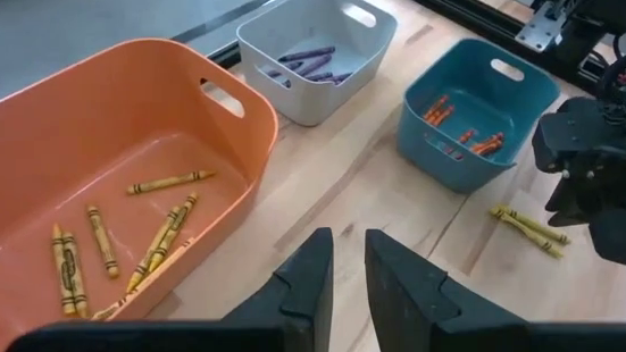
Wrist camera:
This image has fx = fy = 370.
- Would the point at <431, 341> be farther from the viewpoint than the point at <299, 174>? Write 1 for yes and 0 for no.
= 0
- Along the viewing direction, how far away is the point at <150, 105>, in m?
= 0.395
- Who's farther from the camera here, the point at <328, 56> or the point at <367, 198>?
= point at <328, 56>
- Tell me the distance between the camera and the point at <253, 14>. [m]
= 2.058
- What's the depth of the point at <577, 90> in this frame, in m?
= 0.606
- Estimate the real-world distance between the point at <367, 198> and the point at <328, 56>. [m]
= 0.247
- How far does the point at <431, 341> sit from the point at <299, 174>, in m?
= 0.376
